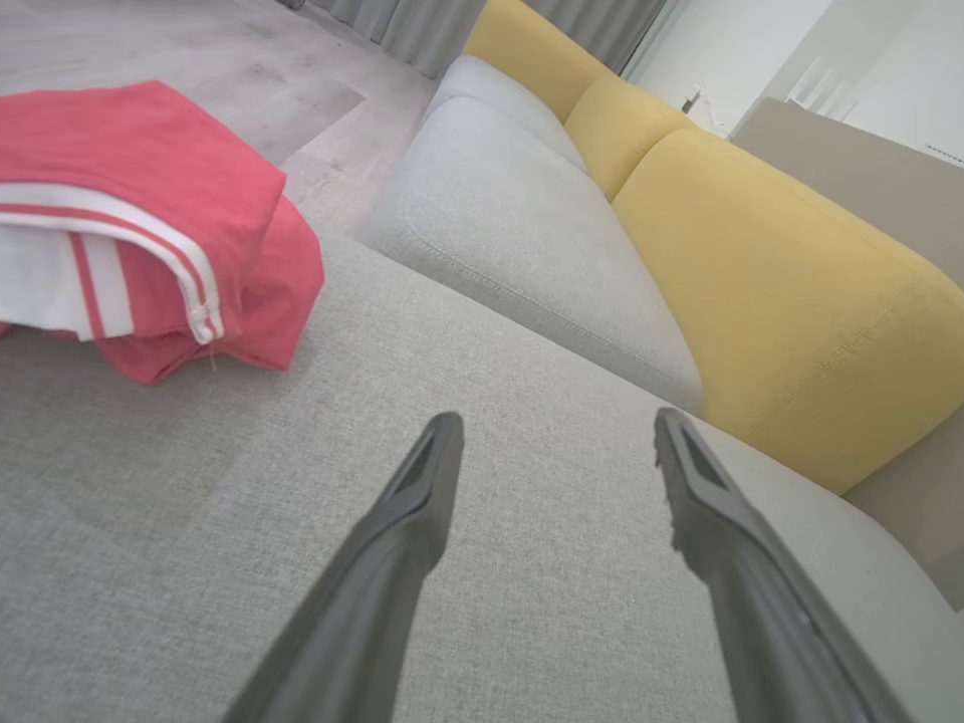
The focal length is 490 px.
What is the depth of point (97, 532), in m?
0.167
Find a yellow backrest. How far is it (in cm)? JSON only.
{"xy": [833, 332], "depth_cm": 70.9}
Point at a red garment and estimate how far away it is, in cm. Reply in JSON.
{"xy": [110, 229], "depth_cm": 15.5}
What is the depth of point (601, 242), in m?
0.939
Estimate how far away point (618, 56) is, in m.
3.278
